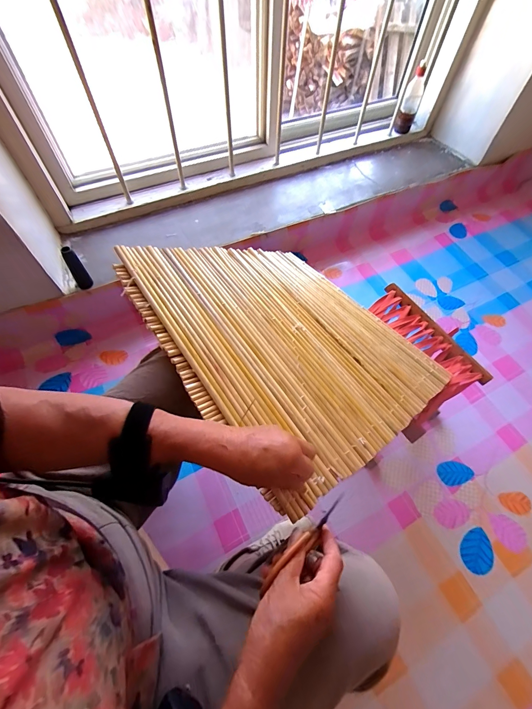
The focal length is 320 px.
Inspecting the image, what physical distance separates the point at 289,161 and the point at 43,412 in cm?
108.7

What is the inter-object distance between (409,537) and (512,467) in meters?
0.311

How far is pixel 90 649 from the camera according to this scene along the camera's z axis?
25.6 centimetres

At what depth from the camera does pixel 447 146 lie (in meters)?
1.118

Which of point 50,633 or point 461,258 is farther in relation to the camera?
point 461,258

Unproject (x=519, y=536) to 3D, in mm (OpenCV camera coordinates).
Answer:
(557, 395, 705)

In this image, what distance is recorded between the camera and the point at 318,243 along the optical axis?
1072 millimetres

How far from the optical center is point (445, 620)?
2.127 ft

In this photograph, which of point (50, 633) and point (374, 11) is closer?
point (50, 633)

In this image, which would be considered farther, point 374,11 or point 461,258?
point 374,11

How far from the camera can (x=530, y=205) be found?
3.881ft

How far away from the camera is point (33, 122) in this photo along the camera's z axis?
0.844 metres

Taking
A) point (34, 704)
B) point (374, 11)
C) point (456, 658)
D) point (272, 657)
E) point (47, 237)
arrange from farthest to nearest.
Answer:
point (374, 11)
point (47, 237)
point (456, 658)
point (272, 657)
point (34, 704)

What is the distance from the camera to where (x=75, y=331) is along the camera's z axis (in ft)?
2.975

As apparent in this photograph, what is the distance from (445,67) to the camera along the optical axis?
961 millimetres

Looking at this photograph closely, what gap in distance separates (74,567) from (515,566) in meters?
0.838

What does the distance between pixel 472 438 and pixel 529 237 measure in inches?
32.59

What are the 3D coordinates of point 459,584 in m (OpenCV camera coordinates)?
(0.397, 0.467, 0.667)

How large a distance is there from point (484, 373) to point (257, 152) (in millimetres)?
933

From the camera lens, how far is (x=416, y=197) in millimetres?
1074

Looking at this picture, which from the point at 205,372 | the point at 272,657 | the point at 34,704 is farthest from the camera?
the point at 205,372

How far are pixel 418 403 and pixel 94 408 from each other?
1.603ft

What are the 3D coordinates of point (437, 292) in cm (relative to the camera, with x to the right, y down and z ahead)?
(55.8, -20.7, 101.0)
